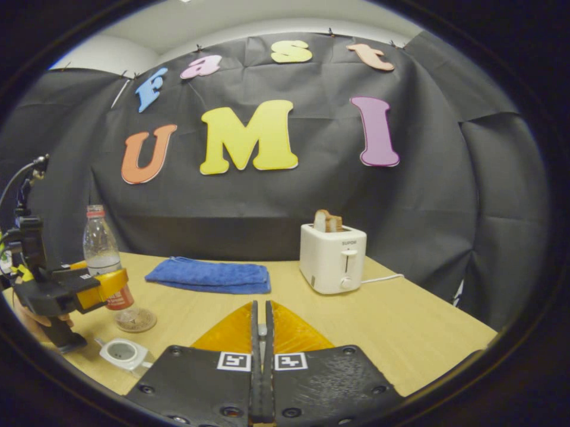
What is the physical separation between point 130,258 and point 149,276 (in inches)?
11.93

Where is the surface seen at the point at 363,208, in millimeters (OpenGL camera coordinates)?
(263, 20, -598)

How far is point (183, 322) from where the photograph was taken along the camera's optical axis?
10.33 inches

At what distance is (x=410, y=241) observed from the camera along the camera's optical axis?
0.56m

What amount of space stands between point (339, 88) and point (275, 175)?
1.632 ft

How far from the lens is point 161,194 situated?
638 millimetres

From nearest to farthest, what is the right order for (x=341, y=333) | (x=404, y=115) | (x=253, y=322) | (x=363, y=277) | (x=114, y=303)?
(x=253, y=322) → (x=114, y=303) → (x=341, y=333) → (x=363, y=277) → (x=404, y=115)

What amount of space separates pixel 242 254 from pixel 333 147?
522mm

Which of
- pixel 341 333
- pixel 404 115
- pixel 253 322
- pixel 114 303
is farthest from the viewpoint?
pixel 404 115

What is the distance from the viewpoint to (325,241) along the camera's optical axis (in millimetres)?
392

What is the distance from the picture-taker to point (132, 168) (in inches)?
25.63

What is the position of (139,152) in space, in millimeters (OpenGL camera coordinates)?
(-673, 340, -659)

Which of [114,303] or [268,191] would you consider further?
[268,191]

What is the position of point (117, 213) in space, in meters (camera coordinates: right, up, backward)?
(-0.776, 0.008, -0.639)

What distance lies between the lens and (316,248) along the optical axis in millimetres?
427

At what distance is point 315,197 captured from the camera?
60.6 centimetres

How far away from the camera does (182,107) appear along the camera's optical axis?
665 millimetres

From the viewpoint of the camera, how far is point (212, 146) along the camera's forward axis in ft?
2.10

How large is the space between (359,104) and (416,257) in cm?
64.5

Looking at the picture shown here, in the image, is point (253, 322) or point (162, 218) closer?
point (253, 322)

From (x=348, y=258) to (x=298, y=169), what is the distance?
36.1 cm

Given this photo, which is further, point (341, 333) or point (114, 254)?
point (341, 333)

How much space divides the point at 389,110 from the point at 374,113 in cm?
7.6
